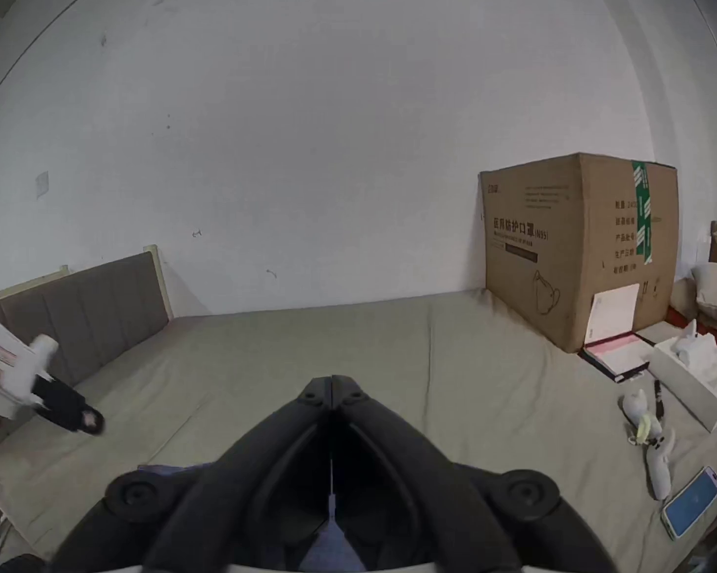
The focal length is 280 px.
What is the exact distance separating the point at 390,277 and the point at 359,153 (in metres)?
0.52

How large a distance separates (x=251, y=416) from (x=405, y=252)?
33.25 inches

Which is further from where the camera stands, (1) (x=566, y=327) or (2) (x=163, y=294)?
(2) (x=163, y=294)

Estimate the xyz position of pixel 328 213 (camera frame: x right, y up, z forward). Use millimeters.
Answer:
(-120, 291, 1086)

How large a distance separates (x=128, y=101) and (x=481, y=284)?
6.537 feet

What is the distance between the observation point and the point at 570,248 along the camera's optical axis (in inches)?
22.50

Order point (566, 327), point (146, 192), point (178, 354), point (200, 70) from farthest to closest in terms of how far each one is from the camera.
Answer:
point (146, 192), point (200, 70), point (178, 354), point (566, 327)

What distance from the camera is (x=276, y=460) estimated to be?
0.210 ft

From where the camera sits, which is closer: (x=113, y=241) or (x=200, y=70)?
(x=200, y=70)

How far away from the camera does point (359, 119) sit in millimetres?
977

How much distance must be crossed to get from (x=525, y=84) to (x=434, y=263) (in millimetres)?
954

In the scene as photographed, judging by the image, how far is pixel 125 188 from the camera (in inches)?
40.12

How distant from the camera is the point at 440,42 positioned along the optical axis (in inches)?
33.78

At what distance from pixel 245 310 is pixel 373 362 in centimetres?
74.0

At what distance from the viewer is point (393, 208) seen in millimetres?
1082

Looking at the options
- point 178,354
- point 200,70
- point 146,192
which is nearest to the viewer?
point 178,354

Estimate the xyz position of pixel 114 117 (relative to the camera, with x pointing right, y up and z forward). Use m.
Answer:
(-1.294, 0.893, 0.899)

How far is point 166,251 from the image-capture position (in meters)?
1.12

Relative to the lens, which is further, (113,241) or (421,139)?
(113,241)

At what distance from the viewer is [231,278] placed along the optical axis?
1.16 meters

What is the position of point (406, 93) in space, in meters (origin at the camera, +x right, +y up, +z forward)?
(0.214, 0.774, 0.942)

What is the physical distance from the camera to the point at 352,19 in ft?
2.72

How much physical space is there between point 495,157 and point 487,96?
0.28 m
